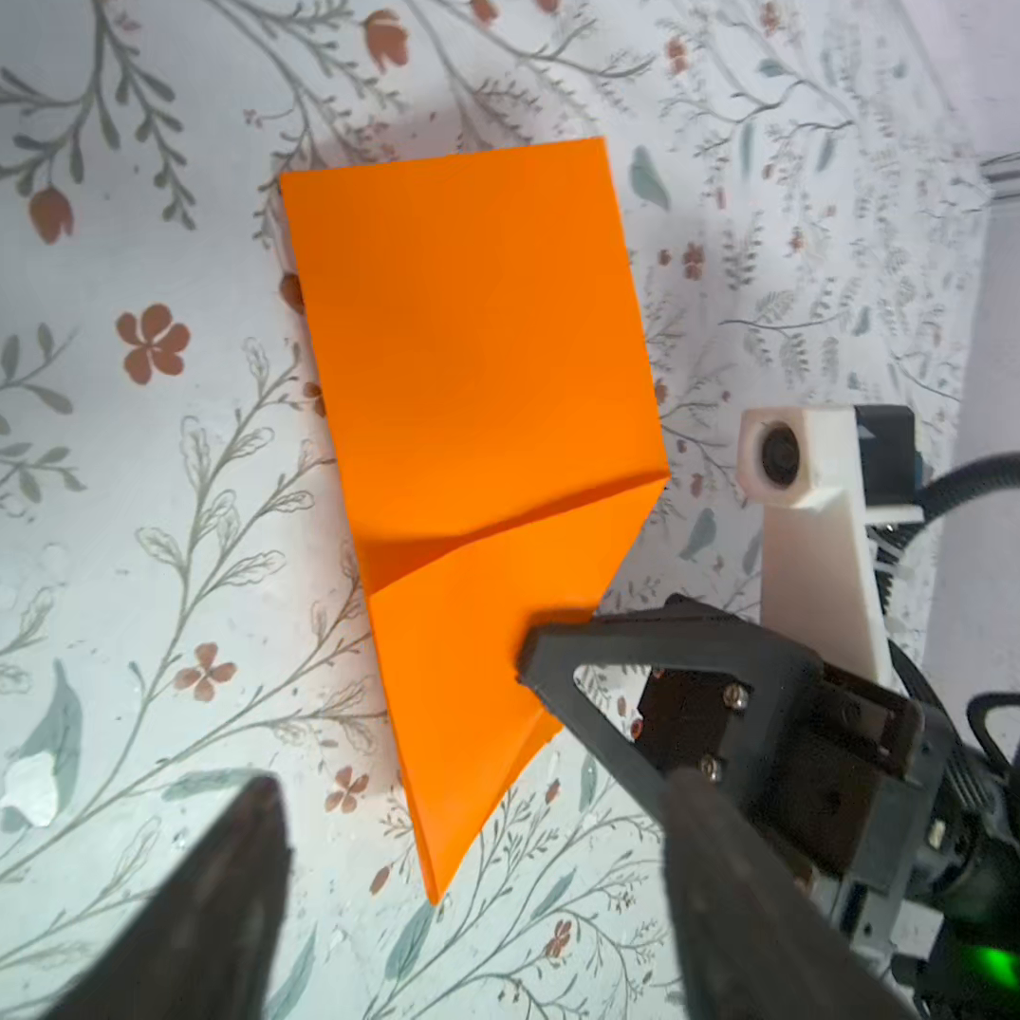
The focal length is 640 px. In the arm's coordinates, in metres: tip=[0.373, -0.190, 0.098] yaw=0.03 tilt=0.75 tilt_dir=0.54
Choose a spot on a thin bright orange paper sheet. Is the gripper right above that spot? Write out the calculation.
Thin bright orange paper sheet: at (474, 318)
Going straight down, the gripper lands at: (237, 612)
Gap right in the image: about 0.060 m
Gap up in the image: about 0.073 m
Image right, in the arm's axes = (cos(yaw), sin(yaw)) = (cos(0.03), sin(0.03)) = (1.000, 0.030)
Image up, in the arm's axes = (-sin(yaw), cos(yaw)) = (-0.030, 1.000)
Move = gap right * image right + gap up * image up = 0.060 * (1.000, 0.030) + 0.073 * (-0.030, 1.000) = (0.058, 0.075) m
Target = tip + move = (0.373, -0.190) + (0.058, 0.075) = (0.431, -0.115) m
Distance to move = sqrt(0.058^2 + 0.075^2) = 0.095 m
Lined up (within 0.02 m)? 0.095 >= 0.02, so no
